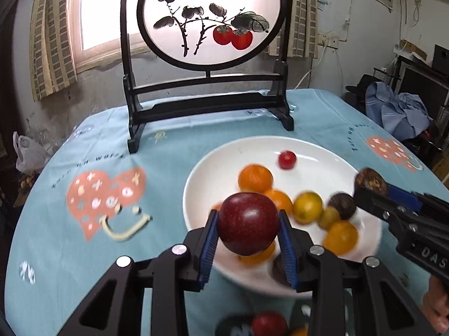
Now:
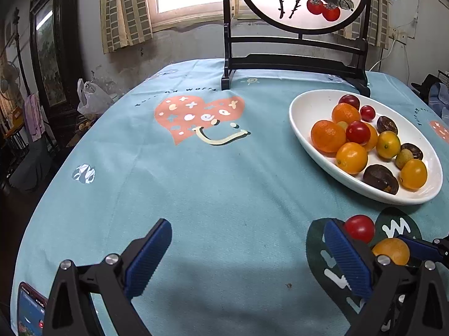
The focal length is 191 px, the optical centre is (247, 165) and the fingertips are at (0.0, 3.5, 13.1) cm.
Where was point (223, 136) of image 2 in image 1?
[126, 228]
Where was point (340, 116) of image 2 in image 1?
[246, 183]
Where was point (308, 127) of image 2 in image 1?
[211, 200]
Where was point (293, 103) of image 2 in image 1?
[191, 176]
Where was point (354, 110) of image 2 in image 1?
[263, 172]
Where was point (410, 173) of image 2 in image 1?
[336, 240]
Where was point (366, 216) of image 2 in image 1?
[273, 313]
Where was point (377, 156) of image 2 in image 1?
[294, 221]
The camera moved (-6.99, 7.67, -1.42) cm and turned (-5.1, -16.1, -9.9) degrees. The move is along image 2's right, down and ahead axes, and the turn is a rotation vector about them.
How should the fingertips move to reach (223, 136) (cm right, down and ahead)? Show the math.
In image 1: (126, 228)
Lens distortion: too large to triangulate
Depth by eye: about 25.2 cm
Right of the camera = (x - centre x) * depth / focal length = (223 - 247) * 25.2 / 191 = -3.2 cm
Down from the camera = (y - centre y) * depth / focal length = (136 - 165) * 25.2 / 191 = -3.8 cm
From the fingertips = (right, down, depth) - fingertips = (-3.2, -3.8, 25.2) - (0.0, 3.5, 13.1) = (-3.2, -7.3, 12.1) cm
Is that point where the fingertips would close? no
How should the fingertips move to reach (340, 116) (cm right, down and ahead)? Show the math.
In image 1: (246, 183)
Lens distortion: too large to triangulate
Depth by eye: about 23.6 cm
Right of the camera: about 13.0 cm
Down from the camera: about -6.8 cm
From the fingertips = (right, down, depth) - fingertips = (13.0, -6.8, 23.6) - (0.0, 3.5, 13.1) = (13.0, -10.3, 10.5) cm
Is that point where the fingertips would close? no
